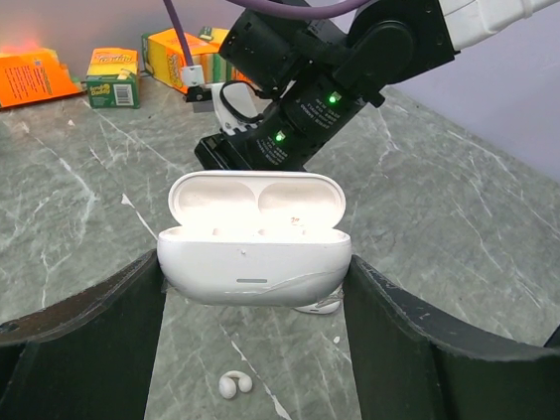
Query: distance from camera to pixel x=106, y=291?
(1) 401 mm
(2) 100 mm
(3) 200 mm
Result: 2
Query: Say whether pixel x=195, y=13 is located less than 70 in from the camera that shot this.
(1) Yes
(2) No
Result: 1
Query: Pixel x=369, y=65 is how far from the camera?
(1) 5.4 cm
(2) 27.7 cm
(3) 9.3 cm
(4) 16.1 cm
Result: 2
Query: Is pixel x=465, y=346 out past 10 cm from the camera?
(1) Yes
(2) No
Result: 2
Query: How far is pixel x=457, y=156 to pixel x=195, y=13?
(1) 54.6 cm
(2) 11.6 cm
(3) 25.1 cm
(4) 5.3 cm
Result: 1
